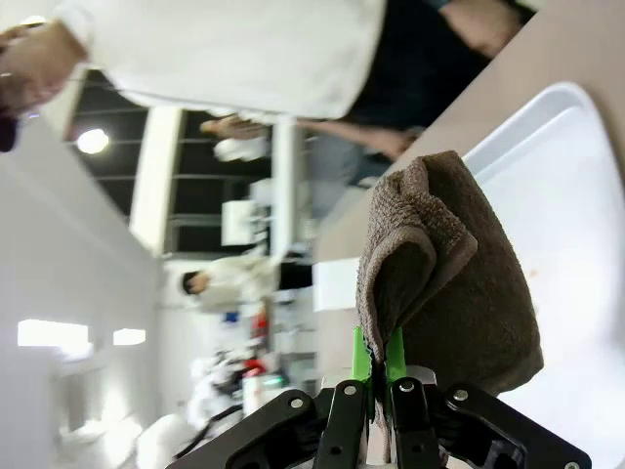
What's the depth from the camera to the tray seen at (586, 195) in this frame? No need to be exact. About 24cm from the camera.
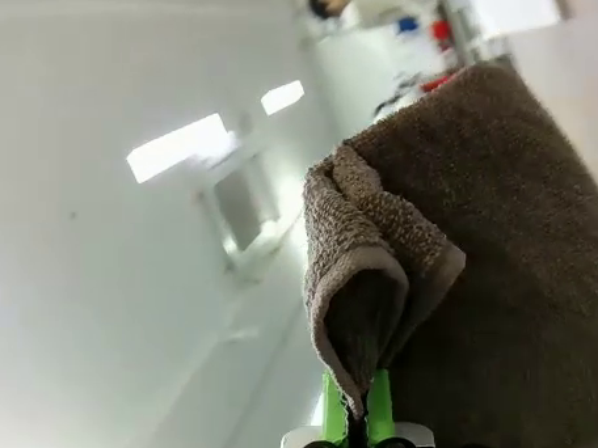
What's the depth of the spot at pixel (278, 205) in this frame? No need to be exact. About 389cm from the camera.
